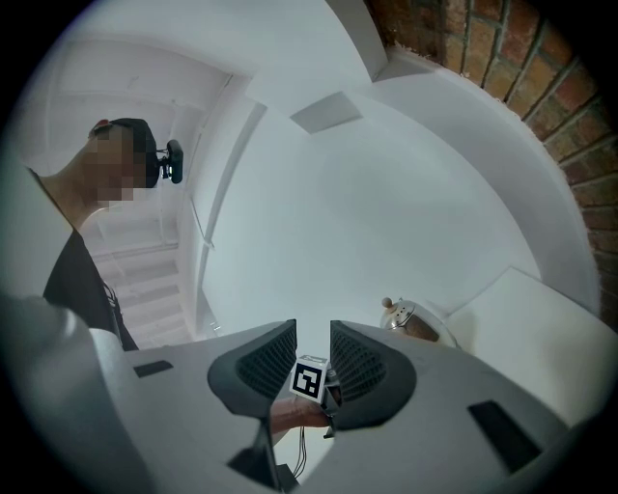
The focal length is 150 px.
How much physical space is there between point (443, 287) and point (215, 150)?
63.62 inches

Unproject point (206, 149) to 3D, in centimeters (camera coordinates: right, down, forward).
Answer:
(-102.9, -95.1, 107.1)

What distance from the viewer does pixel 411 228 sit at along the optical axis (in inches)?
15.70

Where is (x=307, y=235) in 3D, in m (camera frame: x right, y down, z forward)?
(-0.022, -0.049, 0.618)

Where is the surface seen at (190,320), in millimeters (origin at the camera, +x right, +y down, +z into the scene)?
(-2940, 1768, 2707)

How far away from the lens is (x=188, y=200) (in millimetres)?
1451

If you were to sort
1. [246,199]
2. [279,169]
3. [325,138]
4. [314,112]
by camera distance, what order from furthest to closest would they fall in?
[246,199], [279,169], [325,138], [314,112]

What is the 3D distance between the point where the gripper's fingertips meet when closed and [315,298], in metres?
0.560

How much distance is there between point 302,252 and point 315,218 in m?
0.159

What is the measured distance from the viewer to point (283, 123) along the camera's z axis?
2.021 feet

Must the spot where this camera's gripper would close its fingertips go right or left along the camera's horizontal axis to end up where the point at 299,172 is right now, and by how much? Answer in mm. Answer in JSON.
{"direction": "left", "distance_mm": 50}

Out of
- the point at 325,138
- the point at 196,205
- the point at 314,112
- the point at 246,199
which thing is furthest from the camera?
the point at 196,205

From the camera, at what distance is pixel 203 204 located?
1160 mm

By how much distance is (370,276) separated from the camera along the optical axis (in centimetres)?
48.9

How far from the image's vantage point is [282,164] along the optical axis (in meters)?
0.648

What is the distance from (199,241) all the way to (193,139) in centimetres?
121.0

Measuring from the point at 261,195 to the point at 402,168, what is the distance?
676mm

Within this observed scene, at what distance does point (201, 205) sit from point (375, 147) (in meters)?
1.508

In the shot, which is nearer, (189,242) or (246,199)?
(246,199)

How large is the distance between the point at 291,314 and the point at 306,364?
22.00 inches

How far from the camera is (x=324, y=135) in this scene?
20.08 inches

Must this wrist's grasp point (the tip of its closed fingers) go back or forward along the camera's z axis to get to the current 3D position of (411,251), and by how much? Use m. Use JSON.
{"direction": "forward", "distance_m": 0.299}

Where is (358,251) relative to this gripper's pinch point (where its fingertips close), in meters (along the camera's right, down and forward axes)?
(0.169, -0.039, 0.397)

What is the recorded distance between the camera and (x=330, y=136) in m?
0.498

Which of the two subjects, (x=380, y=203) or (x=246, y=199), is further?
(x=246, y=199)

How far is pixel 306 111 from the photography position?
1.302ft

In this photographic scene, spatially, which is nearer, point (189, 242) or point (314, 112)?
point (314, 112)
